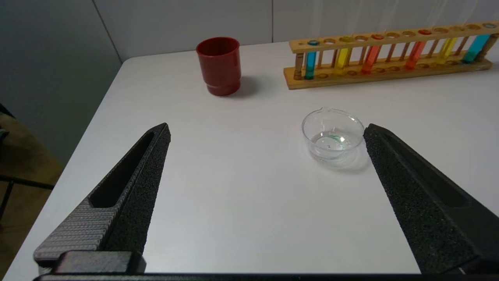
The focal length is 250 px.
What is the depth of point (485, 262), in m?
0.064
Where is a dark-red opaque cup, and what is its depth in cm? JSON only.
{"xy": [224, 61], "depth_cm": 44.8}
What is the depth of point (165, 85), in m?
0.539
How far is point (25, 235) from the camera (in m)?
1.164
